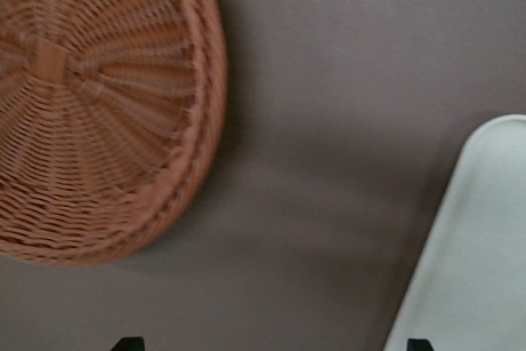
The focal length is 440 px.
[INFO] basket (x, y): (58,81)
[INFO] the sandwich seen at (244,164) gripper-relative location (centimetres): not in view
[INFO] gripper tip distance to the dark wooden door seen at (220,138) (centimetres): not in this picture
